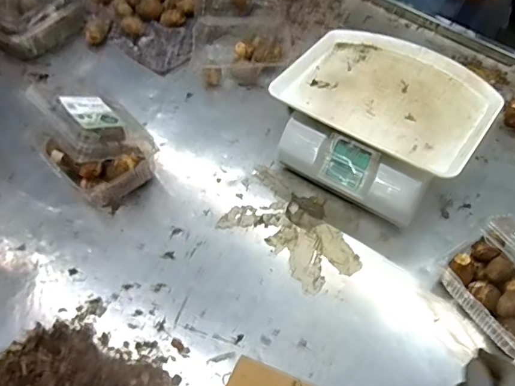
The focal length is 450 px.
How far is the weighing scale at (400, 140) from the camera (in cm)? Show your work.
Endpoints: (283, 71), (465, 167)
Real span ≈ 32.5 cm
Apparent span = √((465 - 283)² + (167 - 71)²) = 206 px
Depth = focal length · real span / apparent span = 450 · 32.5 / 206 = 71.0 cm
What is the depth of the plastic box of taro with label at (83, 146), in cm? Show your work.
Endpoints: (30, 85), (141, 187)
Real span ≈ 21.9 cm
Apparent span = √((141 - 30)² + (187 - 85)²) = 151 px
Depth = focal length · real span / apparent span = 450 · 21.9 / 151 = 65.3 cm
